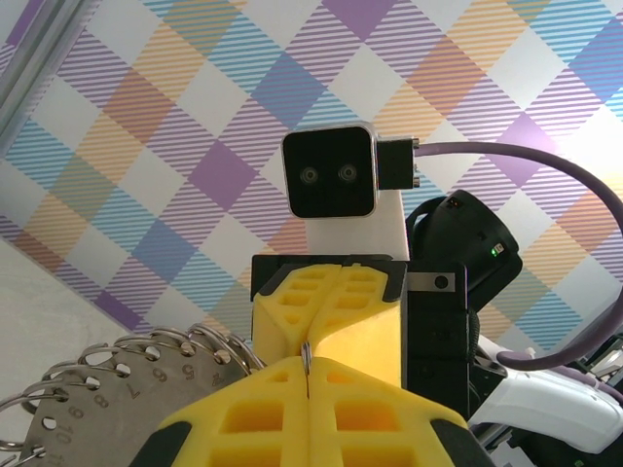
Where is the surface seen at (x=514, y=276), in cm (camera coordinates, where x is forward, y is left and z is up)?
(25.7, -14.1, -2.8)

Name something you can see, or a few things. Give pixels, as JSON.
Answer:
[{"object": "numbered metal tag", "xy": [83, 413]}]

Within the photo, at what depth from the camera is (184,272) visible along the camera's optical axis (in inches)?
27.20

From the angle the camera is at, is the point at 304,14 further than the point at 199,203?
No

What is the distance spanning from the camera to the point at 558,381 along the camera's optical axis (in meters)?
0.325

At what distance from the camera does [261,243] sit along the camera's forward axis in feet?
2.212

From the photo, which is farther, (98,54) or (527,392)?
(98,54)

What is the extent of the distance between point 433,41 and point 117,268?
65.8 cm

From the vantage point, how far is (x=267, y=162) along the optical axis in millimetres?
641

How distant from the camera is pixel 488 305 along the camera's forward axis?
69.3cm

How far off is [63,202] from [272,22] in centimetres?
46.9

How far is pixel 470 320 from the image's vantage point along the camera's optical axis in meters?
0.169

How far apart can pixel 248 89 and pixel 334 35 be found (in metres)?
0.158

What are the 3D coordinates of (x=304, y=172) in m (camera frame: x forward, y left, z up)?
(0.174, 0.001, 0.028)

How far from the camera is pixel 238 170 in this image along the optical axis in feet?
2.117

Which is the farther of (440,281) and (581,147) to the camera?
(581,147)

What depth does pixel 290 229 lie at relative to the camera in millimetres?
667

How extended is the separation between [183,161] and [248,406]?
24.61 inches
